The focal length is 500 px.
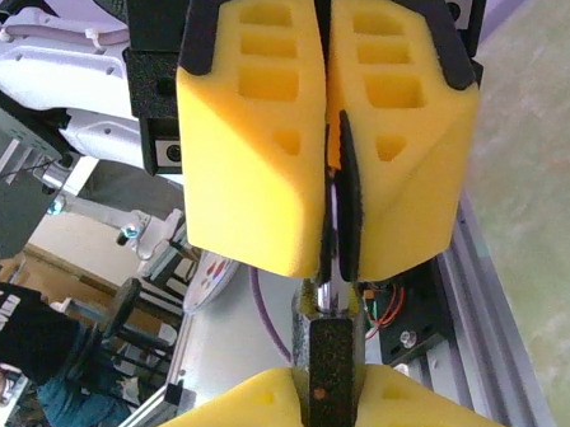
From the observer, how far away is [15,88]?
37.7 cm

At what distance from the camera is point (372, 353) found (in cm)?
43.5

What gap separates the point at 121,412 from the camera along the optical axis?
9.209 feet

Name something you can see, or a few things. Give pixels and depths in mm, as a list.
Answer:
- key (333, 205): 73 mm
- slim dark padlock (330, 407): 76 mm

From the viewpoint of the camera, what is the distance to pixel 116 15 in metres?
0.25

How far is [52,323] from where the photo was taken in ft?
8.39

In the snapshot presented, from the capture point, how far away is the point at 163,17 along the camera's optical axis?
0.416 feet

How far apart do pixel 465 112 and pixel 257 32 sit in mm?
41

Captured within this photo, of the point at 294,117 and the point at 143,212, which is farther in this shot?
the point at 143,212

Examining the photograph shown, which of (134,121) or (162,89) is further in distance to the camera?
(134,121)

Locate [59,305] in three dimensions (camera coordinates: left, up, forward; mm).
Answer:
(1440, -588, 3267)

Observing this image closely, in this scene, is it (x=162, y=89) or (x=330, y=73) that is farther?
(x=162, y=89)

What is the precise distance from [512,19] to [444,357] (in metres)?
0.39

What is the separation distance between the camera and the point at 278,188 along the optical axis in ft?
0.23

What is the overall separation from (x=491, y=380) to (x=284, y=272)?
0.971 feet

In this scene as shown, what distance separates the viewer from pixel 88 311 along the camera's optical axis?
3306 mm

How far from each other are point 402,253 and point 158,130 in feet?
0.32

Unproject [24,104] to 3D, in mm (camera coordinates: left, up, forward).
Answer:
(206, 87, 402)
